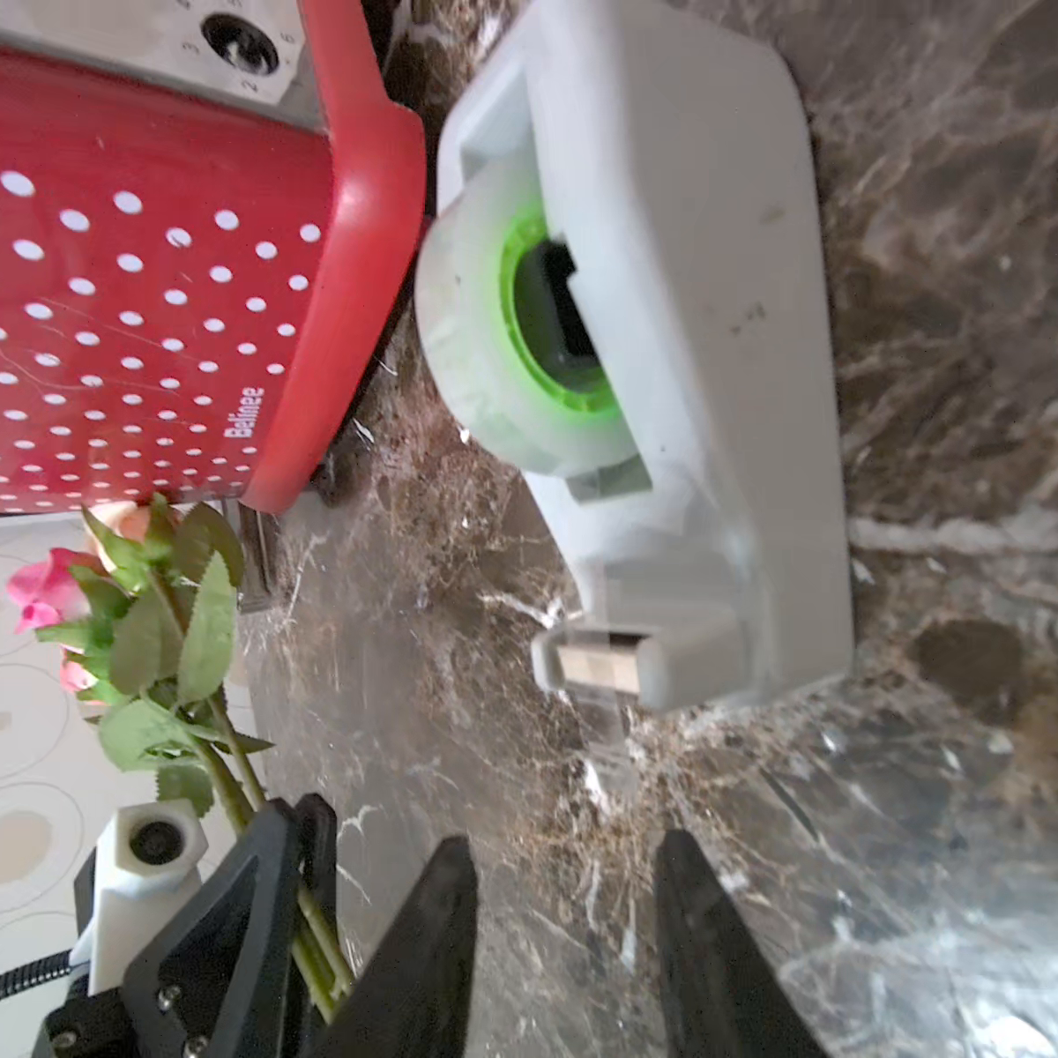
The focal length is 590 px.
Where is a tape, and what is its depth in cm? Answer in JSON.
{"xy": [710, 366], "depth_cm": 9.0}
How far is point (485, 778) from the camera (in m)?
0.238
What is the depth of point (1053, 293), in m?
0.084
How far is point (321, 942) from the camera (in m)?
0.190
